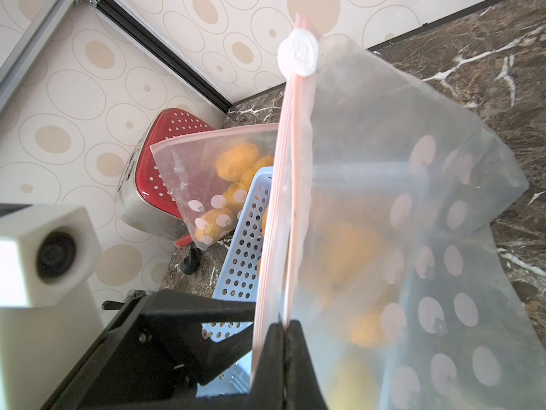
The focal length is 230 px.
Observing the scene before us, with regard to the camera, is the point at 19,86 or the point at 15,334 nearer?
the point at 15,334

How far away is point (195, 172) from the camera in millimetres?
368

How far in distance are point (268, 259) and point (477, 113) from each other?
32.9 cm

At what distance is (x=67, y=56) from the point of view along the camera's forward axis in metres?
0.548

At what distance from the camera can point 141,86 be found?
0.654 metres

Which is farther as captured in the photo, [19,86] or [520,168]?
[19,86]

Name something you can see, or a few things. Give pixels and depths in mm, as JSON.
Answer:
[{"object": "white slider", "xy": [297, 53], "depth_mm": 91}]

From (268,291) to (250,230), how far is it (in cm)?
29.2

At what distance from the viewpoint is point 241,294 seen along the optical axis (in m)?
0.380

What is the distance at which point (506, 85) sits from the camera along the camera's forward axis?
0.253m

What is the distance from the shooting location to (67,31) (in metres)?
0.546

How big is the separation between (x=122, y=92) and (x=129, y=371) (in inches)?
27.43

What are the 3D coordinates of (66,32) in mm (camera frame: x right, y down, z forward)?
(-470, -367, 546)

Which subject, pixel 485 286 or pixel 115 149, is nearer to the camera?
pixel 485 286

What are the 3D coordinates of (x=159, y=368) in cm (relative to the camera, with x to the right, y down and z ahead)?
(-6.7, 9.0, 14.0)

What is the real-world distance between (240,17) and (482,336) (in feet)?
2.090

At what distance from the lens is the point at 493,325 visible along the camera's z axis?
0.195 m

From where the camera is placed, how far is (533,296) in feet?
0.613
